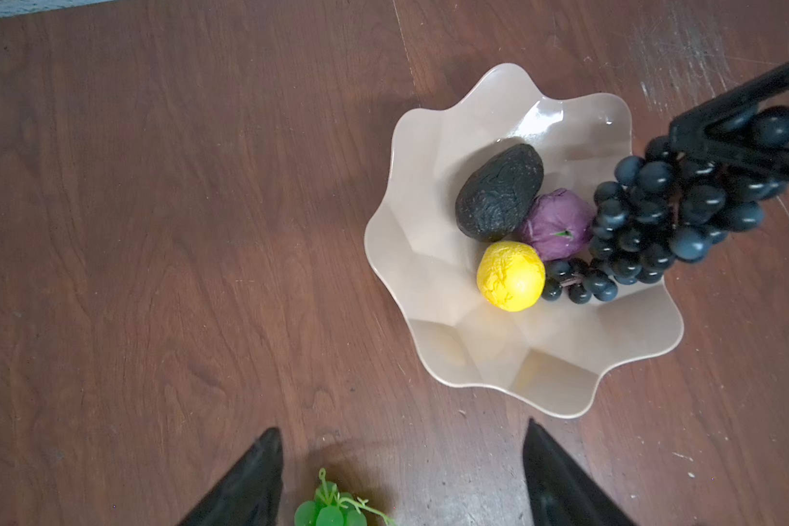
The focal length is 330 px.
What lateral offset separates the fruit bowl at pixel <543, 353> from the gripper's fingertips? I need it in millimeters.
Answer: 115mm to the right
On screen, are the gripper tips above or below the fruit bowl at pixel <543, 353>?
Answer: below
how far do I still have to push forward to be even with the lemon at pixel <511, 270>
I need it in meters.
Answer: about 0.160m
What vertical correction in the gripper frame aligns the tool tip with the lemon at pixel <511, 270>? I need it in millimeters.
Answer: 38mm down
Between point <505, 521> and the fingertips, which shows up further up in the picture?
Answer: the fingertips
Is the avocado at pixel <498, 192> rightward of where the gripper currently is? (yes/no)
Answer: yes
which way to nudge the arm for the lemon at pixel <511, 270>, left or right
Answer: right
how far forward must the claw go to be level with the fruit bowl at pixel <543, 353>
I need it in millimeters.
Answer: about 141mm
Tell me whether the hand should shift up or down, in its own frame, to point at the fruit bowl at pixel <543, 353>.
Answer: down
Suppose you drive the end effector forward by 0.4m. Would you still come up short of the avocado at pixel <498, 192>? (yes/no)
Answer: no
